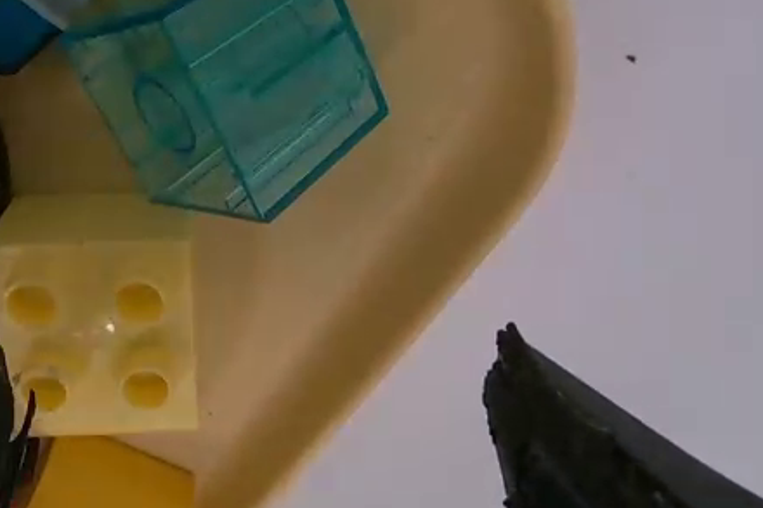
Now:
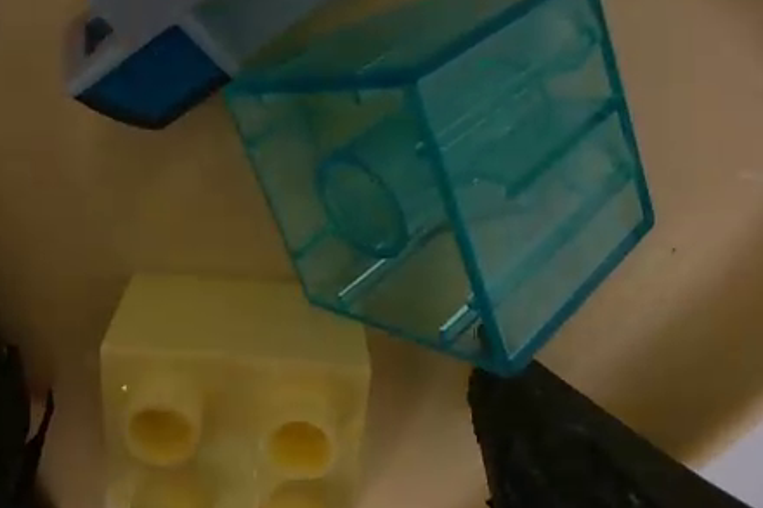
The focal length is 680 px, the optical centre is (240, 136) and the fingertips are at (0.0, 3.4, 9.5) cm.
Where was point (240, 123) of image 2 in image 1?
[77, 65]
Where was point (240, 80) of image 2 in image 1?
[69, 32]
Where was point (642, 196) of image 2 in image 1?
[375, 93]
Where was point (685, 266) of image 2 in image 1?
[438, 149]
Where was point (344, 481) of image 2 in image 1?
[180, 325]
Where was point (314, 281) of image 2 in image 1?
[150, 182]
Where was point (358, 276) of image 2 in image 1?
[184, 174]
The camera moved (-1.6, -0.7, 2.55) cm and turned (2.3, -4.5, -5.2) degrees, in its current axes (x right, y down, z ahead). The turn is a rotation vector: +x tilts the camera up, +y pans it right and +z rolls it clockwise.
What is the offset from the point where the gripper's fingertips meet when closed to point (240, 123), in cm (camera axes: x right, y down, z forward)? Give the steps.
In image 1: (77, 65)
Lens distortion: small
With the camera's turn undone = (77, 65) rotated by (-2.3, 4.5, 5.2) degrees = (139, 82)
Shift in x = 139 - 240 = -101 px
Pixels from centre = 139 - 240 = -101 px
Depth = (focal length · move right - pixels from centre · move ahead) / shift = (680 · (-1.6) - (-101) · 2.55) / (-101) = (-1088 - (-257.55)) / (-101) = -830.45 / (-101) = 8.2 cm
Right of the camera = (x - centre x) · depth / focal length = (240 - 240) · 8.2 / 680 = 0.0 cm
Down from the camera = (y - centre y) · depth / focal length = (123 - 136) · 8.2 / 680 = -0.2 cm
From the fingertips = (right, down, depth) - fingertips = (0.0, -0.2, 8.2) - (0.0, 3.4, 9.5) = (0.0, -3.6, -1.3) cm
If I closed now, would that point be between the fingertips? no
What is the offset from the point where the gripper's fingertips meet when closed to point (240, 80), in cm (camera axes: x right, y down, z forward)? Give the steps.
In image 1: (69, 32)
Lens distortion: small
With the camera's turn undone = (69, 32) rotated by (-2.3, 4.5, 5.2) degrees = (134, 49)
Shift in x = 134 - 240 = -106 px
Pixels from centre = 134 - 240 = -106 px
Depth = (focal length · move right - pixels from centre · move ahead) / shift = (680 · (-1.6) - (-106) · 2.55) / (-106) = (-1088 - (-270.3)) / (-106) = -817.7 / (-106) = 7.7 cm
Right of the camera = (x - centre x) · depth / focal length = (240 - 240) · 7.7 / 680 = 0.0 cm
Down from the camera = (y - centre y) · depth / focal length = (80 - 136) · 7.7 / 680 = -0.6 cm
From the fingertips = (right, down, depth) - fingertips = (0.0, -0.6, 7.7) - (0.0, 3.4, 9.5) = (0.0, -4.0, -1.8) cm
If I closed now, would that point be between the fingertips? no
